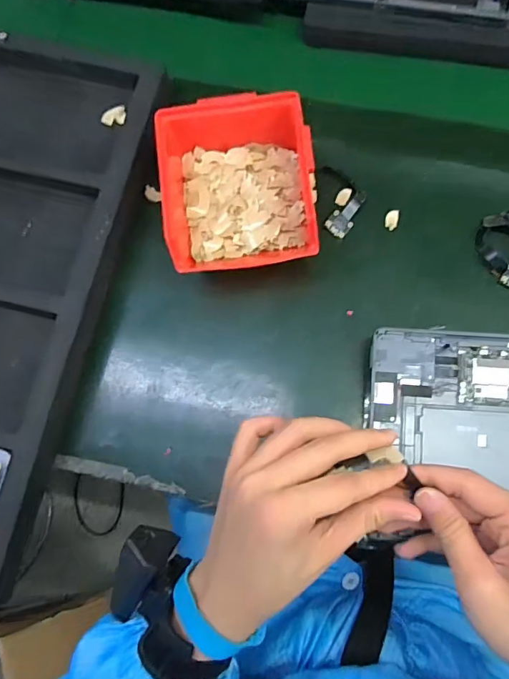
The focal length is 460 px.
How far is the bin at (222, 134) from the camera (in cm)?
40.2
